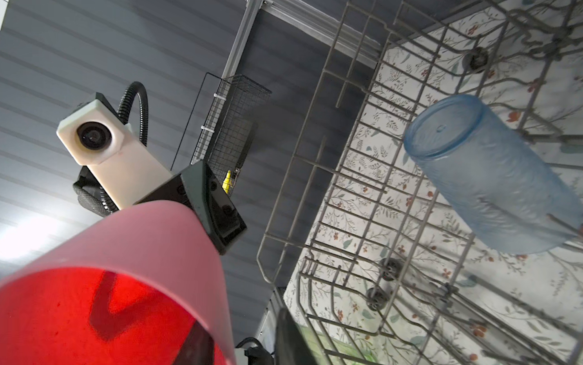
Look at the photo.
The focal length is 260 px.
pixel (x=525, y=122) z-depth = 38 centimetres
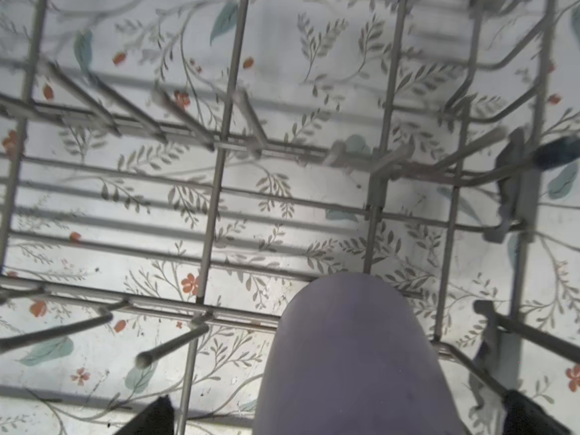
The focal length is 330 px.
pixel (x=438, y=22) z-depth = 22 centimetres
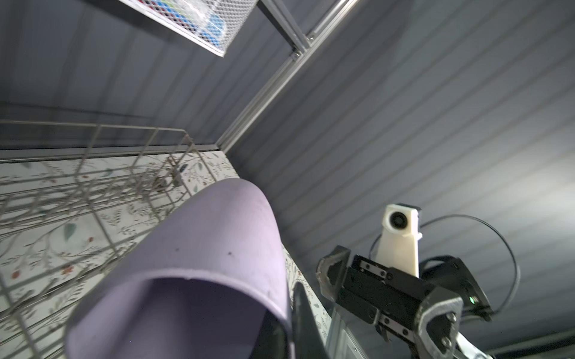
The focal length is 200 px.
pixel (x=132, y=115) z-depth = 45 centimetres
